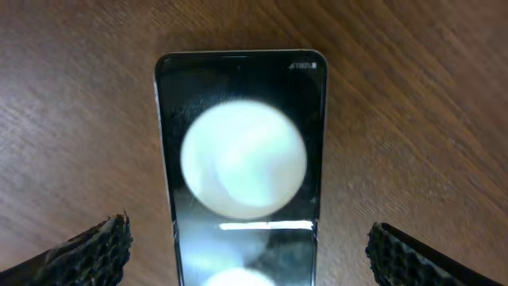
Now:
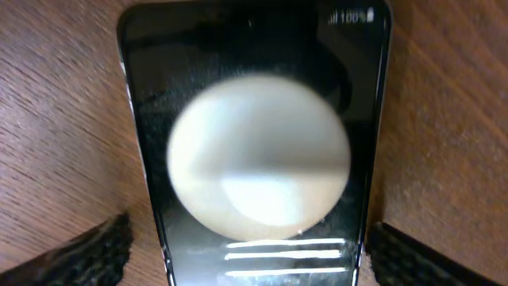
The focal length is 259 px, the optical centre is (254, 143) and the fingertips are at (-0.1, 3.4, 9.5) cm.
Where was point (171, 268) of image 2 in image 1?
[178, 240]
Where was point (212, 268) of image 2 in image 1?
[206, 240]
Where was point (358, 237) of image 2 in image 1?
[315, 216]
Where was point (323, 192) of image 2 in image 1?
[288, 182]
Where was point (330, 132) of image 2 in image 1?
[292, 138]
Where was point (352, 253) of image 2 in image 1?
[311, 229]
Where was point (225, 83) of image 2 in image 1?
[222, 104]
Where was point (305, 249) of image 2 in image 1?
[277, 225]
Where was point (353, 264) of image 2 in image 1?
[312, 239]
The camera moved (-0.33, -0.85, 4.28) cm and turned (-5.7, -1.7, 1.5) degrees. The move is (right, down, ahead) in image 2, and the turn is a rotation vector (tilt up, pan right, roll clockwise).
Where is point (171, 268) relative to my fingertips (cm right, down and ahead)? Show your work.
Match in image 1: (178, 240)
Lens distortion: small
Without the rotation = (178, 240) rotated by (5.7, 1.7, -1.5) degrees = (191, 213)
Parallax in y = 213 - 268 = -55 px
Pixels from centre = 213 - 143 = 70 px
Depth = (focal length * move down - pixels from centre * move ahead) / parallax = (259 * (-0.85) - 70 * 4.28) / (-55) = (-220.15 - 299.6) / (-55) = -519.75 / (-55) = 9.4 cm
Right of the camera = (x - centre x) * depth / focal length = (171 - 254) * 9.4 / 259 = -3.0 cm
Down from the camera = (y - centre y) * depth / focal length = (268 - 143) * 9.4 / 259 = 4.5 cm
From the fingertips = (right, down, depth) - fingertips = (-3.0, 4.5, 9.4) - (-0.1, 3.4, 9.5) = (-2.9, 1.1, -0.1) cm
Is that point where the fingertips would close? maybe
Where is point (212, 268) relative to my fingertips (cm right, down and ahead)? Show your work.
Match in image 1: (206, 240)
Lens distortion: small
Without the rotation = (206, 240) rotated by (5.7, 1.7, -1.5) degrees = (217, 212)
Parallax in y = 212 - 268 = -56 px
Pixels from centre = 212 - 143 = 69 px
Depth = (focal length * move down - pixels from centre * move ahead) / parallax = (259 * (-0.85) - 69 * 4.28) / (-56) = (-220.15 - 295.32) / (-56) = -515.47 / (-56) = 9.2 cm
Right of the camera = (x - centre x) * depth / focal length = (212 - 254) * 9.2 / 259 = -1.5 cm
Down from the camera = (y - centre y) * depth / focal length = (268 - 143) * 9.2 / 259 = 4.4 cm
From the fingertips = (right, down, depth) - fingertips = (-1.5, 4.4, 9.2) - (-0.1, 3.4, 9.5) = (-1.4, 1.0, -0.3) cm
Is that point where the fingertips would close? yes
